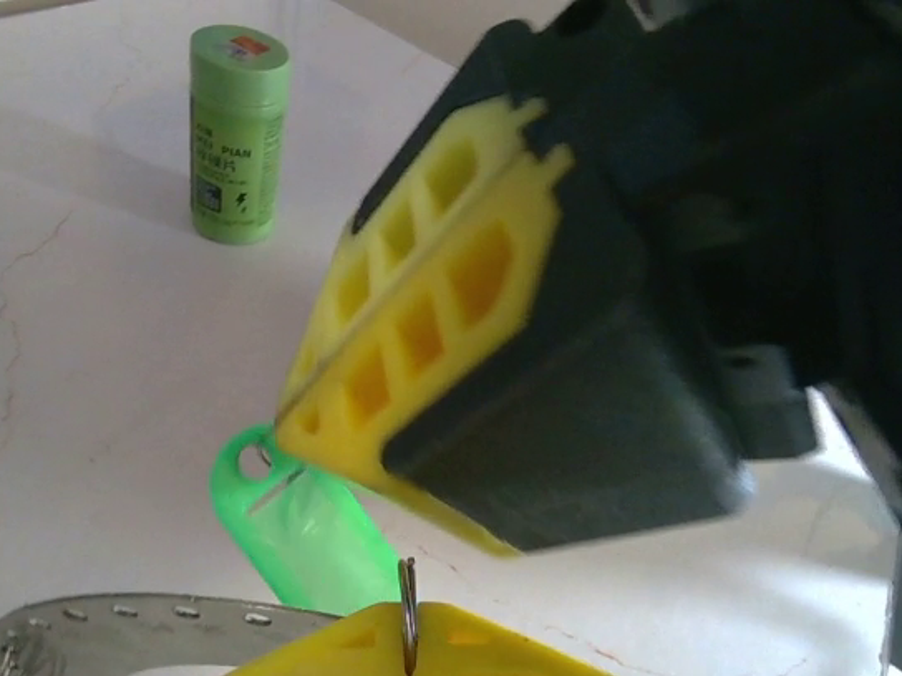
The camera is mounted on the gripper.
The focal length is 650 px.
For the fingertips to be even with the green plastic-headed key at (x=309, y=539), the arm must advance 0.9 inches.
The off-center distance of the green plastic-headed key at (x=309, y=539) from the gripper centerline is 0.7 inches left.
